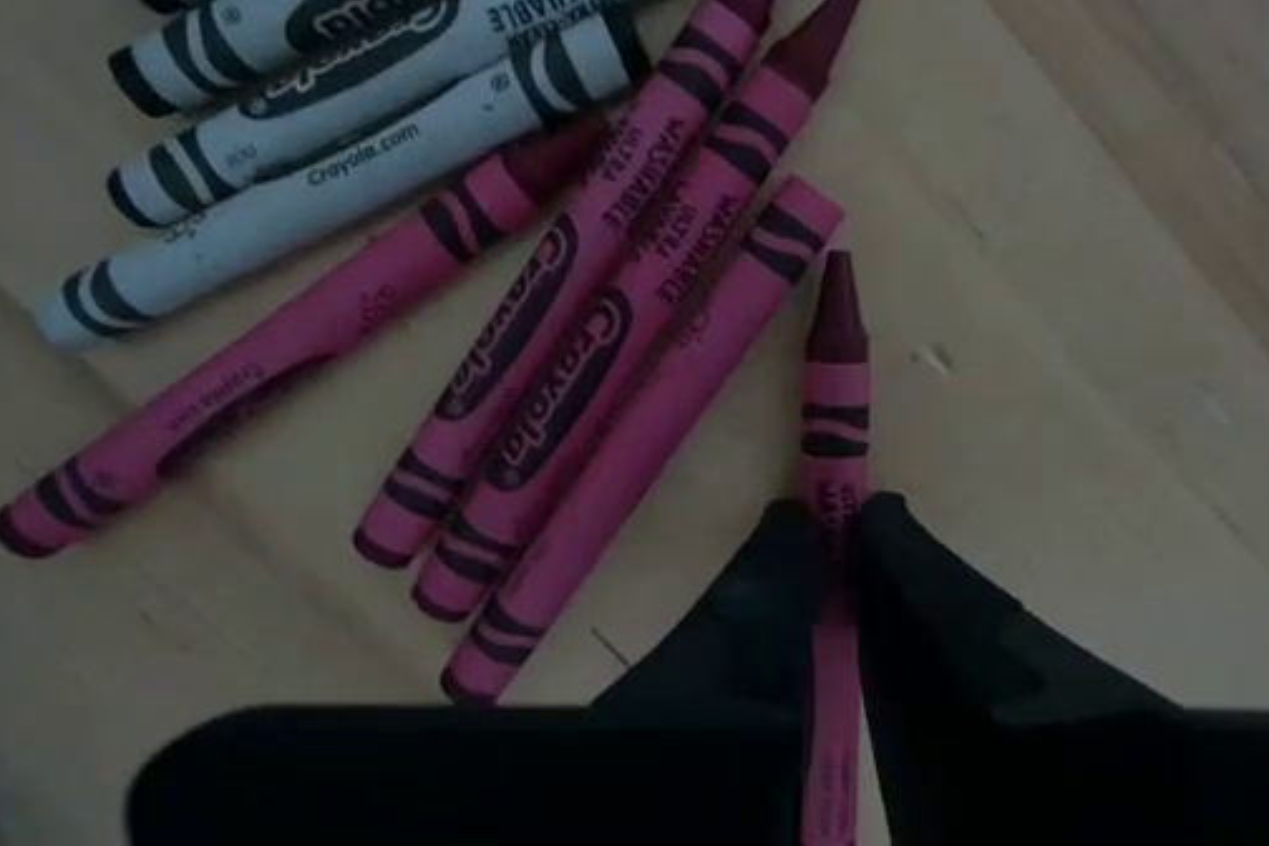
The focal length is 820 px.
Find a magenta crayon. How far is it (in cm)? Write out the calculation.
Position in the image: (406, 265)
Endpoints: (11, 548), (602, 124)
Size in pixels = sqrt((602 - 11)**2 + (548 - 124)**2) = 727 px
True size ~ 8.4 cm
Depth = focal length * true size / size in pixels = 820 * 8.4 / 727 = 9.5 cm
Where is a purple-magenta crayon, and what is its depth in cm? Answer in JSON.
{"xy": [716, 44], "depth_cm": 8.3}
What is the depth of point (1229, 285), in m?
0.09
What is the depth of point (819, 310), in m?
0.09
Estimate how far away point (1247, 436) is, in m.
0.10
